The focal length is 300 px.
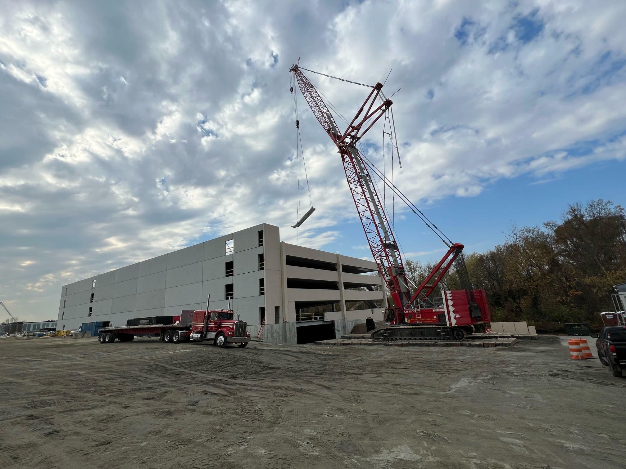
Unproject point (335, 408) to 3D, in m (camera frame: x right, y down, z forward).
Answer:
(0.60, 4.68, 8.08)

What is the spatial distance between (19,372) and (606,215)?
2120 inches

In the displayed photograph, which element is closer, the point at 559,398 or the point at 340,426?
the point at 340,426

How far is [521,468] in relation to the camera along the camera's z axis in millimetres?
4613

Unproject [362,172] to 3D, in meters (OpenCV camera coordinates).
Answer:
(5.89, -7.40, 35.75)

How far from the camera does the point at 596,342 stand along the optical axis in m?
13.0

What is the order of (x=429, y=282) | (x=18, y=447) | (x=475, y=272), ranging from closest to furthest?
(x=18, y=447)
(x=429, y=282)
(x=475, y=272)

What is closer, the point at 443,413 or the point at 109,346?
the point at 443,413

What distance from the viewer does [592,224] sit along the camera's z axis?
119ft

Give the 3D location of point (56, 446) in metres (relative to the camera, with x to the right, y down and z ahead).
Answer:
(-4.99, 4.13, 5.86)

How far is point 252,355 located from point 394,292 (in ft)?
57.5

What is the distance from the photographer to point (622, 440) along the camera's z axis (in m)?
5.56

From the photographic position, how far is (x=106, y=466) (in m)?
5.03

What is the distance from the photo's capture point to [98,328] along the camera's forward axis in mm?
54156

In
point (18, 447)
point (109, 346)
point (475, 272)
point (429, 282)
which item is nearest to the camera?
point (18, 447)

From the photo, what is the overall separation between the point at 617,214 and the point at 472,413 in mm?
42653

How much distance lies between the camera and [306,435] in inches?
244

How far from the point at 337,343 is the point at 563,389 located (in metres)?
22.8

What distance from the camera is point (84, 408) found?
8312mm

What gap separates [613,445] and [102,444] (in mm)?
9485

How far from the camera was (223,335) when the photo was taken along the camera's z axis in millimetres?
22625

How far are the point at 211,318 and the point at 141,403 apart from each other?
618 inches

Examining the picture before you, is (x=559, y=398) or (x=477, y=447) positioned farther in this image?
(x=559, y=398)
